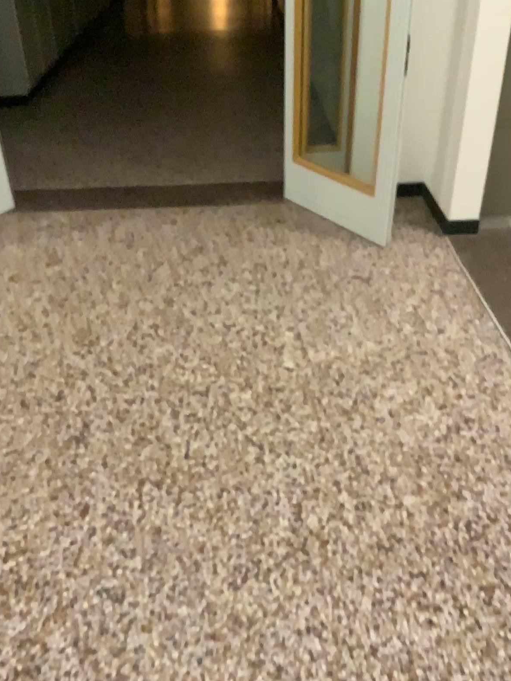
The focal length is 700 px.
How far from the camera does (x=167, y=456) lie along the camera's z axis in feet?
8.29

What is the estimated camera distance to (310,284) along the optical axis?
3533 millimetres

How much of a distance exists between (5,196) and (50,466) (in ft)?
7.96

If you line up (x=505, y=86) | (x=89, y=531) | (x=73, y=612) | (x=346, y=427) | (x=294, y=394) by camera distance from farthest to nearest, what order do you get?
(x=505, y=86) > (x=294, y=394) > (x=346, y=427) > (x=89, y=531) > (x=73, y=612)

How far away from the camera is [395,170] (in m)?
3.95

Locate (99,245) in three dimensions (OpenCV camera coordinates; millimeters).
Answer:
(-887, -541, 3984)

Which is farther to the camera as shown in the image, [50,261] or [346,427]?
[50,261]

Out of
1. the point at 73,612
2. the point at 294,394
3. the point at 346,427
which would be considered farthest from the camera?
the point at 294,394

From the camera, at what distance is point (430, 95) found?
410cm

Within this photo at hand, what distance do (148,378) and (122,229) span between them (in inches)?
60.2

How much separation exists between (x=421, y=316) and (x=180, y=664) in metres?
1.96

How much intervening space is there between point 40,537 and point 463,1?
335cm

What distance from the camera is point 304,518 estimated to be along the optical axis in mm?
2272

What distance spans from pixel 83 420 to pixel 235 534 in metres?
0.83

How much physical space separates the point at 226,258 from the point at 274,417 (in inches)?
53.4

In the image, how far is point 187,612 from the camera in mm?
1992

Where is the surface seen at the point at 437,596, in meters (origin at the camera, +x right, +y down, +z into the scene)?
(0.53, 0.74, 2.01)

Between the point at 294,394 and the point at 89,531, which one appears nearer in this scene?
the point at 89,531

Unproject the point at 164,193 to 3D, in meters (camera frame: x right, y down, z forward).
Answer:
(-0.59, -0.96, 4.56)

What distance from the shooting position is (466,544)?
2166mm

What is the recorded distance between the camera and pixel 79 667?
1.86m

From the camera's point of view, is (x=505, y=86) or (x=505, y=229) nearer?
(x=505, y=86)

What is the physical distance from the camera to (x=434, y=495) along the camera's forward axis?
91.9 inches
